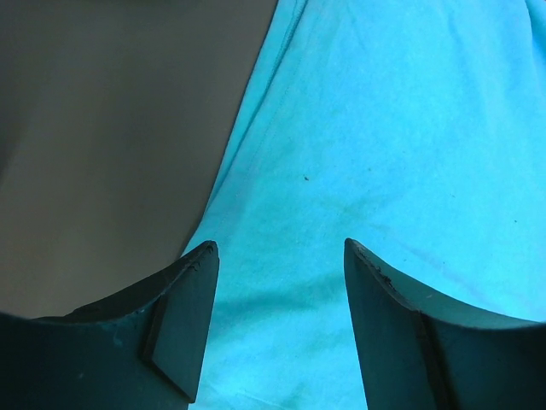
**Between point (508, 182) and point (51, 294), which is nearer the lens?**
point (51, 294)

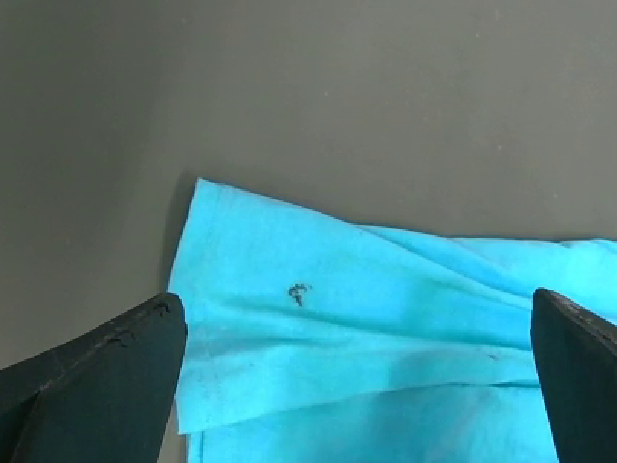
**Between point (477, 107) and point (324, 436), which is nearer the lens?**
point (324, 436)

